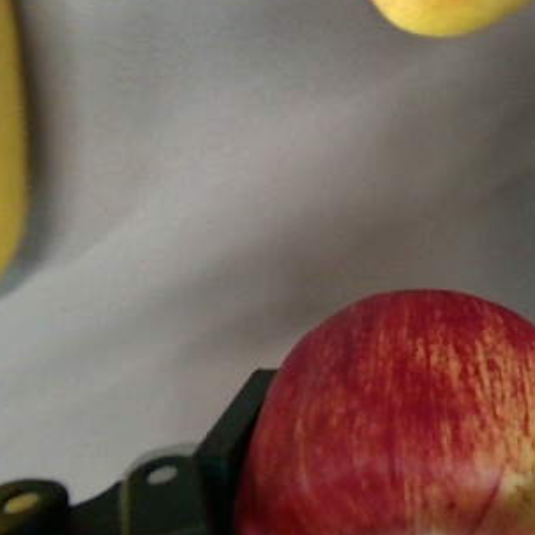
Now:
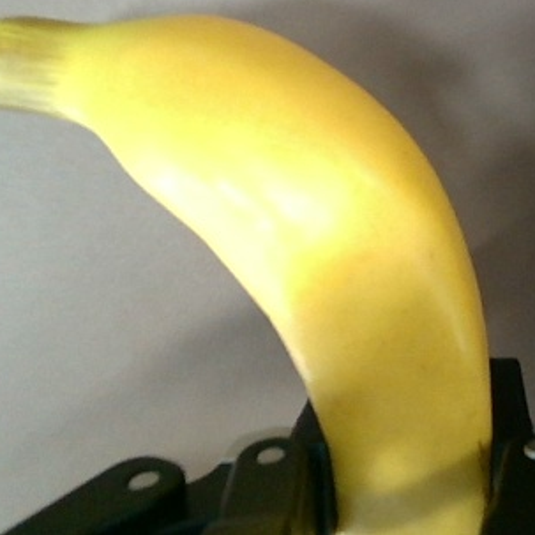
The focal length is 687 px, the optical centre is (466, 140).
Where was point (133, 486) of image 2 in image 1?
on the gripper
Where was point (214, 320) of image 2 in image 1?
out of view
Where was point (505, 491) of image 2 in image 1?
on the gripper
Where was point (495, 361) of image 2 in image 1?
on the gripper
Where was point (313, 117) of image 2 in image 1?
out of view
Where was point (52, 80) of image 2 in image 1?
out of view
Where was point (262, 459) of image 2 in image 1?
on the gripper
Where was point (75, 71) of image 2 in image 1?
out of view
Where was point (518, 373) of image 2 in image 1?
on the gripper
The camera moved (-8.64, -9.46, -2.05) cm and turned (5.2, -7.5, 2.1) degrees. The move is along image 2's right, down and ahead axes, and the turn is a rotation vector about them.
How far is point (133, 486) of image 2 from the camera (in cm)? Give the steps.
Same point in image 1: it moves with the camera, so can't triangulate
Estimated depth ≈ 10.6 cm
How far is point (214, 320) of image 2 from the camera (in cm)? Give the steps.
Same point in image 1: out of view, so can't triangulate
Estimated depth ≈ 18.5 cm
